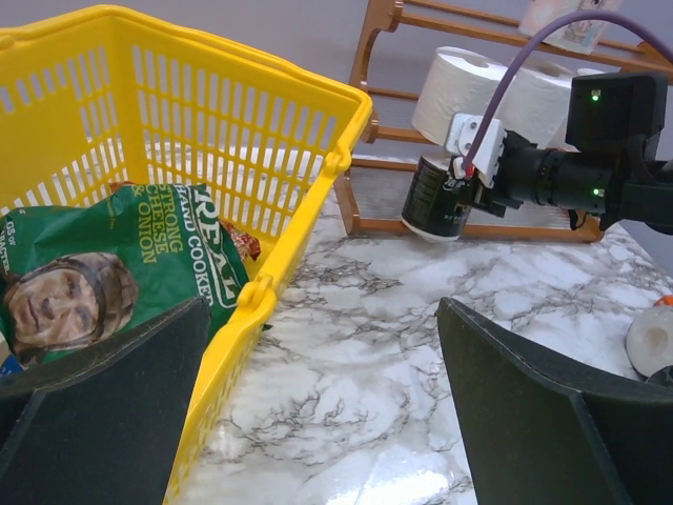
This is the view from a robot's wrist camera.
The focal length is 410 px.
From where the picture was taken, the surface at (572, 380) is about 0.08 m away.
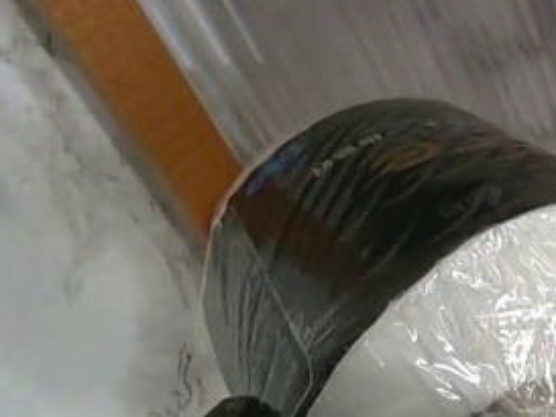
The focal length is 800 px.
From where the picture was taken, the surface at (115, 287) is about 0.24 m away.
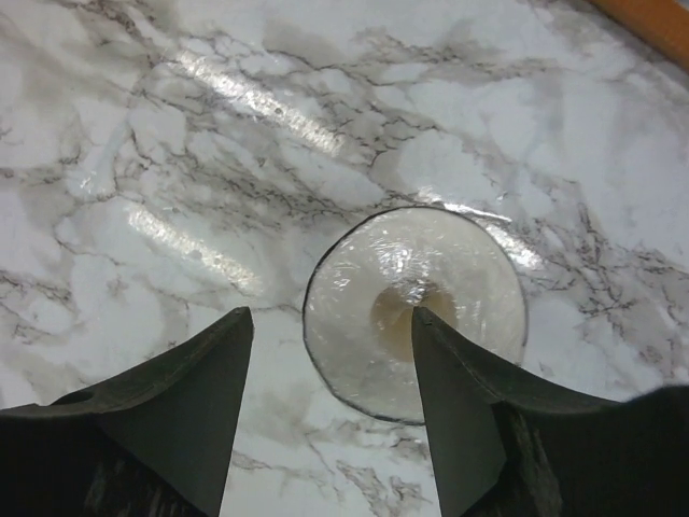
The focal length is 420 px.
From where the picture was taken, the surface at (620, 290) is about 0.28 m away.
